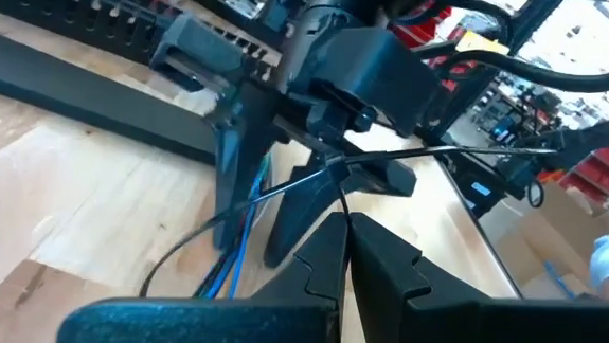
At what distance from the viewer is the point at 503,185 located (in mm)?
687

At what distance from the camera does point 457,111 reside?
1.979 feet

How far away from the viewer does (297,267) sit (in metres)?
0.068

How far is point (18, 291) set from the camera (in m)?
0.128

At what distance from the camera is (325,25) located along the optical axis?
0.191 metres

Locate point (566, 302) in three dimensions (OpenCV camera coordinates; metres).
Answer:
(0.027, 0.014, 0.035)

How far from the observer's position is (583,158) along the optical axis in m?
0.593

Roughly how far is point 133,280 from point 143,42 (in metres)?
0.224

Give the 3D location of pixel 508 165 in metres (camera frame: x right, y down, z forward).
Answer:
(0.422, -0.012, 0.694)

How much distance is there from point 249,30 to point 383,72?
46.9 cm

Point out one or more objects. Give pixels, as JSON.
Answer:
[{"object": "thin dark strand", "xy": [289, 185]}]

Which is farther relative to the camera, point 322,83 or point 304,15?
point 304,15

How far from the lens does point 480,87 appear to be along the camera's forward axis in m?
0.574

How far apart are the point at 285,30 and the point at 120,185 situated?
18.12 inches

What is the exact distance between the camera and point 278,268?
20.9 centimetres

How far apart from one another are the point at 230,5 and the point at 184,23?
1.449 ft

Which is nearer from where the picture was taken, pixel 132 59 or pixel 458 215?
pixel 132 59

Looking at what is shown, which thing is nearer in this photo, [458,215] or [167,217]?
[167,217]
